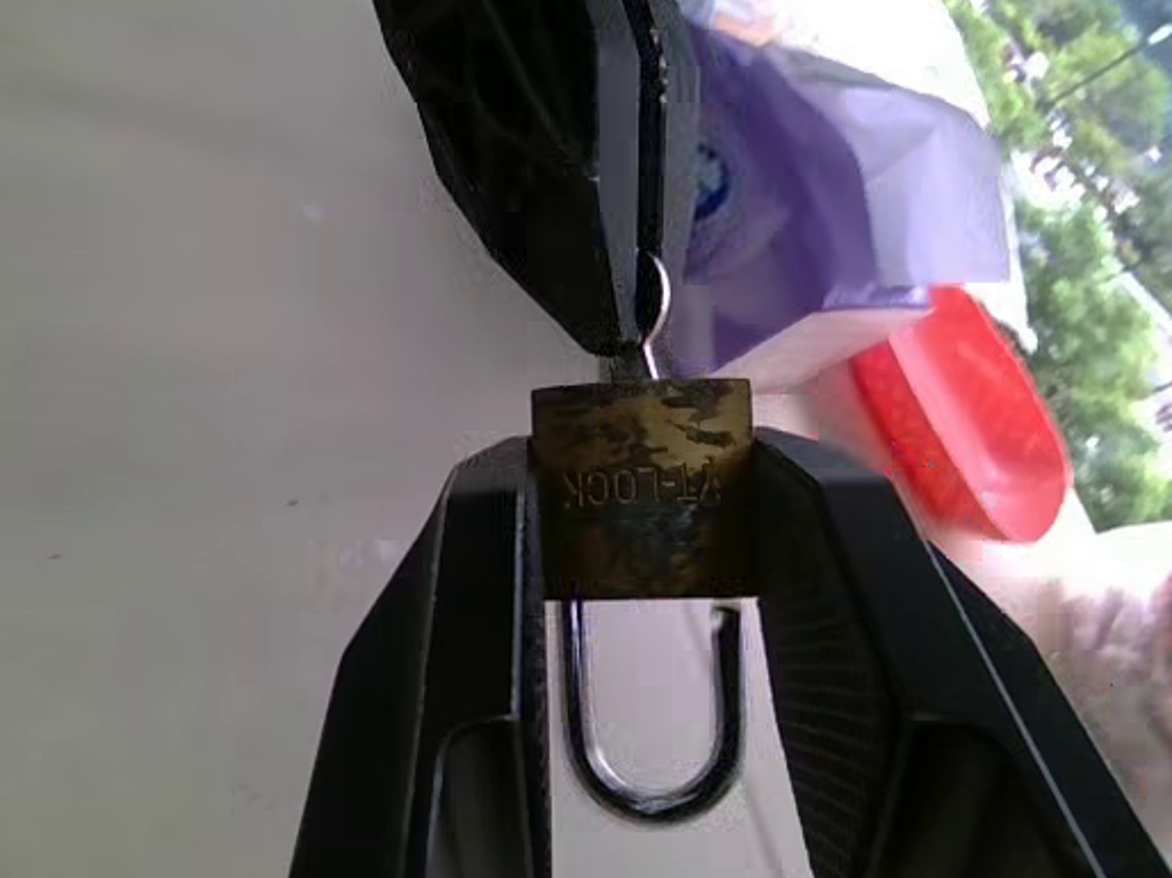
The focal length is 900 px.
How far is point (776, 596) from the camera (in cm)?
8.6
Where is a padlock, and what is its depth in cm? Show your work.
Pixel: (641, 464)
Endpoints: (640, 381), (645, 595)
Apparent size = √((645 - 640)² + (595 - 381)²) = 214 px
Physical size ≈ 2.2 cm
Distance = focal length × physical size / apparent size = 900 × 2.2 / 214 = 9.3 cm
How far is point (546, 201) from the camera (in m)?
0.096
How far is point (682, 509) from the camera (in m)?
0.091
